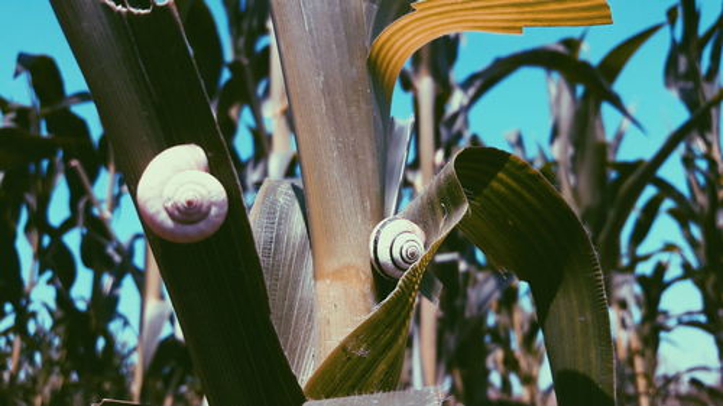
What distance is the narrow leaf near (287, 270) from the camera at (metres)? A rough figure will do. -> 0.26 m.
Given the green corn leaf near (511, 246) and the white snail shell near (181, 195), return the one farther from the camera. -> The green corn leaf.
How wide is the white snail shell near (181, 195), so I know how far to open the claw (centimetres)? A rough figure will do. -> 2 cm.
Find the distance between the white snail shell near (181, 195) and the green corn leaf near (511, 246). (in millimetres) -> 86 mm.
